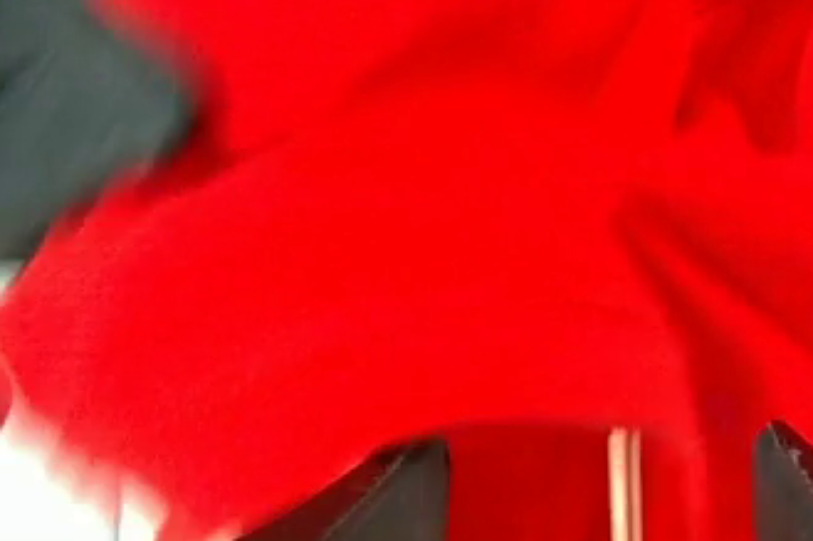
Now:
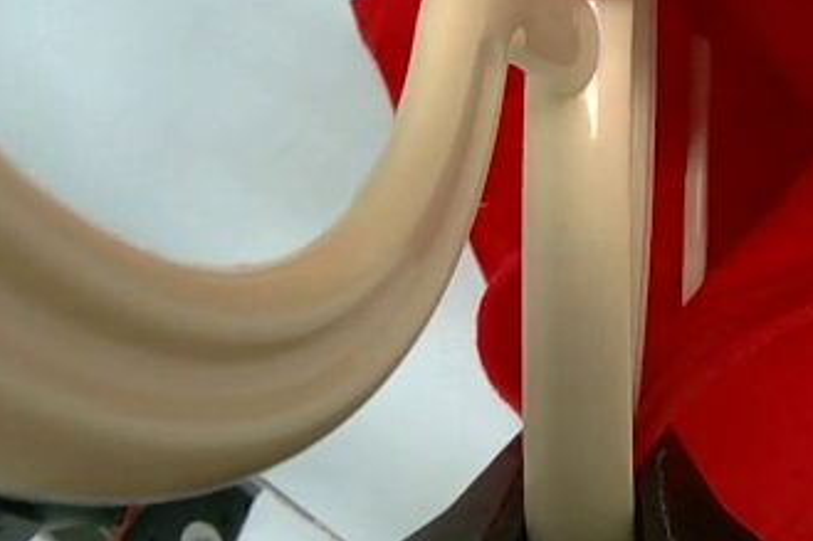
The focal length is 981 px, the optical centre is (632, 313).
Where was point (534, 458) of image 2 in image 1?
moved
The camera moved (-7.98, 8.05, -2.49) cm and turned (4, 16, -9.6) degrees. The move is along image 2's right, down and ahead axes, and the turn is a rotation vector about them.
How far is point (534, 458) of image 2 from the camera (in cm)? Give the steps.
In image 1: it moved, so can't triangulate
Depth by eye ≈ 10.7 cm
